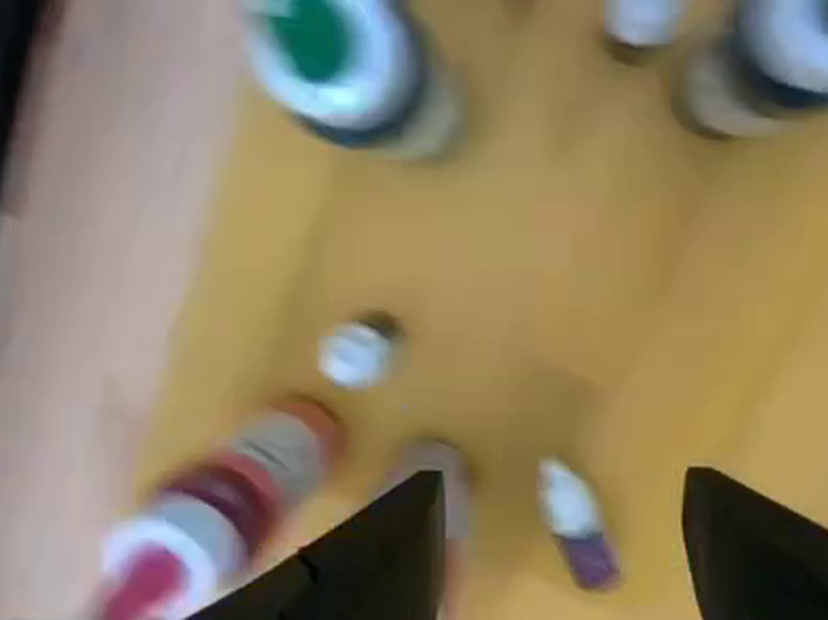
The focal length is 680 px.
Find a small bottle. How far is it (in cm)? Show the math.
Pixel: (181, 549)
Endpoints: (177, 474), (253, 556)
Span in the image = √((253 - 177)² + (556 - 474)²) = 112 px
Actual span ≈ 2.9 cm
Distance = focal length · actual span / span in the image = 680 · 2.9 / 112 = 17.6 cm
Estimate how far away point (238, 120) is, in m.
0.22
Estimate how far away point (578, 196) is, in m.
0.22
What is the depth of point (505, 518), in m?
0.25
